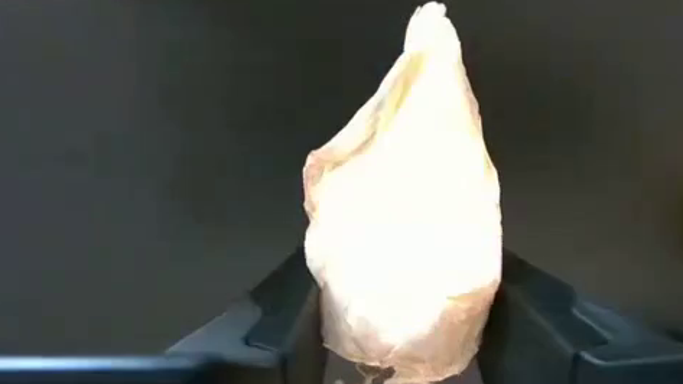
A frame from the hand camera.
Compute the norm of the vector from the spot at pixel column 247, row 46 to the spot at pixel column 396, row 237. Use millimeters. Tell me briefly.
Looks like 87 millimeters.
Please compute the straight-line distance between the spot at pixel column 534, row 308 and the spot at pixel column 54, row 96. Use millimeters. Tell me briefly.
157 millimeters or so.
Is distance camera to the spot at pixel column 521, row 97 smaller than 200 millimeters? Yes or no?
yes
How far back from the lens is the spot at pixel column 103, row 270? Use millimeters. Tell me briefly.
Roughly 180 millimeters from the viewpoint.
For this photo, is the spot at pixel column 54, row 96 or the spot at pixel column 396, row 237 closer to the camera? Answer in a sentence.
The spot at pixel column 396, row 237 is nearer.
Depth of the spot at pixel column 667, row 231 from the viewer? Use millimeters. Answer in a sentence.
Its depth is about 142 millimeters.
